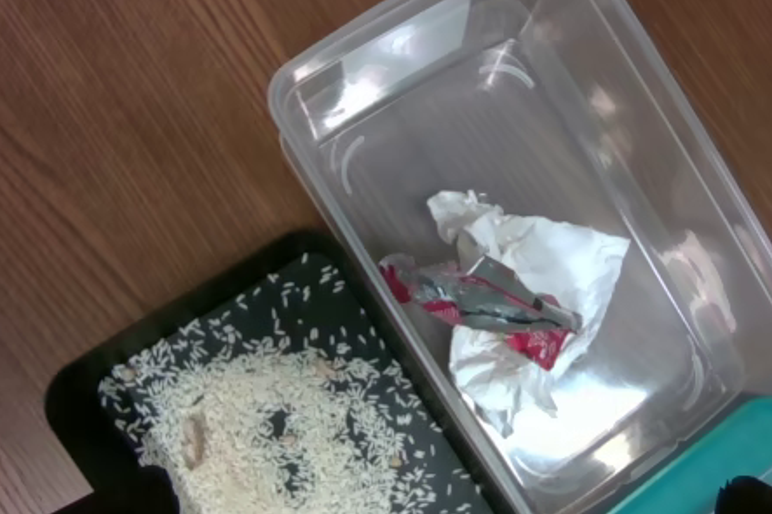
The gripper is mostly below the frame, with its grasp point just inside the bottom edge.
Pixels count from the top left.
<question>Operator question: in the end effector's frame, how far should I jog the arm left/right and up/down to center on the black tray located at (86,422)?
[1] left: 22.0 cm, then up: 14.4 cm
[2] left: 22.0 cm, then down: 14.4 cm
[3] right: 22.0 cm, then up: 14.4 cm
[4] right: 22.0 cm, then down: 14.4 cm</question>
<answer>2</answer>
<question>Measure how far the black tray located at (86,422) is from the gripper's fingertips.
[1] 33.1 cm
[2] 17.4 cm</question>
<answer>1</answer>
